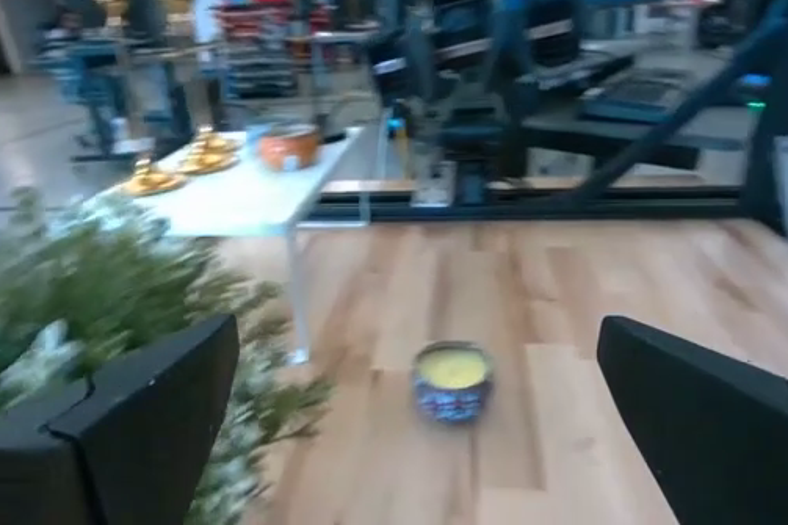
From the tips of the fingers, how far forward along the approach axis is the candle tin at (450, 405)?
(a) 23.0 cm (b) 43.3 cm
(a)
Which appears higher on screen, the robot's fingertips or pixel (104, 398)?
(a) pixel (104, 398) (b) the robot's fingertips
(b)
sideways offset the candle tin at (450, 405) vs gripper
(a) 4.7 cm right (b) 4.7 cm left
(a)
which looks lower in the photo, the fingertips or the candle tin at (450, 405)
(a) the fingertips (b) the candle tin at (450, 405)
(b)
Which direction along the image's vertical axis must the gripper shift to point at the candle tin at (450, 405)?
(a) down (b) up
(a)
